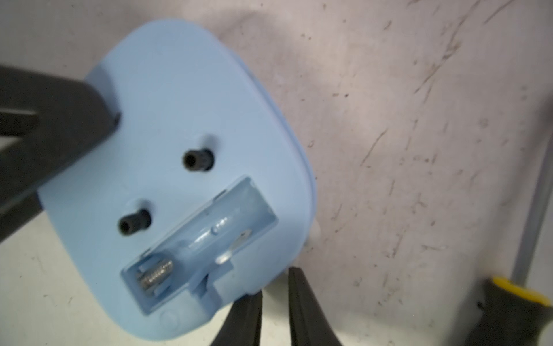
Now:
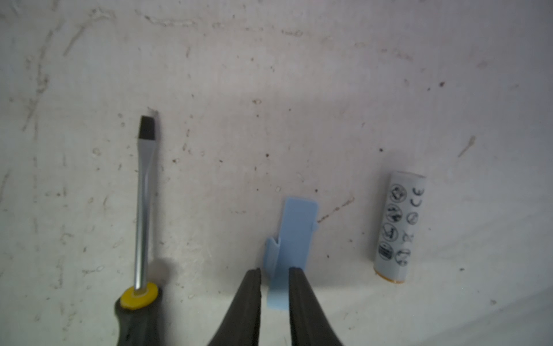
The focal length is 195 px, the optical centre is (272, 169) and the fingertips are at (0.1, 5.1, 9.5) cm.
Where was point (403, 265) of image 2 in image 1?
out of view
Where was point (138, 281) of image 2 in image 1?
[510, 272]
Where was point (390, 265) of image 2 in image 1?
out of view
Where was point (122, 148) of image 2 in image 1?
[514, 122]
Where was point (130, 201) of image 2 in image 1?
[503, 181]
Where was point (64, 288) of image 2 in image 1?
[396, 259]
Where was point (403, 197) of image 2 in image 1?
out of view
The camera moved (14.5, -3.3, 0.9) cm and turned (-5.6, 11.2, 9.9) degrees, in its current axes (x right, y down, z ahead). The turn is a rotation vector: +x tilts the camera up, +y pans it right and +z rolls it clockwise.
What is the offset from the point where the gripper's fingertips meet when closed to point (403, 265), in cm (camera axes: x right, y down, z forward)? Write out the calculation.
In image 1: out of view, so can't triangulate
Estimated depth ≈ 9.0 cm
Right of the camera ≈ 6.1 cm
Down from the camera ≈ 4.2 cm
From the fingertips = (right, down, depth) − fingertips = (6.1, 4.2, 9.0) − (0.1, 5.1, 9.5) = (6.0, -0.9, -0.5) cm
Between the fingers? no
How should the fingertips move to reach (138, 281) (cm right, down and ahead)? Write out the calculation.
In image 1: (510, 272)
Lens distortion: small
Corrected for the turn = (510, 272) rotated by (5.6, -11.2, -9.9) degrees = (436, 203)
Shift in x = 436 − 138 = 298 px
Pixels from centre = 436 − 272 = 164 px
Depth = (focal length × move right − pixels from centre × move ahead) / shift = (195 × 14.5 − 164 × 0.9) / 298 = (2827.5 − 147.6) / 298 = 2679.9 / 298 = 9.0 cm
Right of the camera ≈ -6.2 cm
Down from the camera ≈ 4.9 cm
From the fingertips = (right, down, depth) − fingertips = (-6.2, 4.9, 9.0) − (0.1, 5.1, 9.5) = (-6.3, -0.2, -0.5) cm
Between the fingers? no
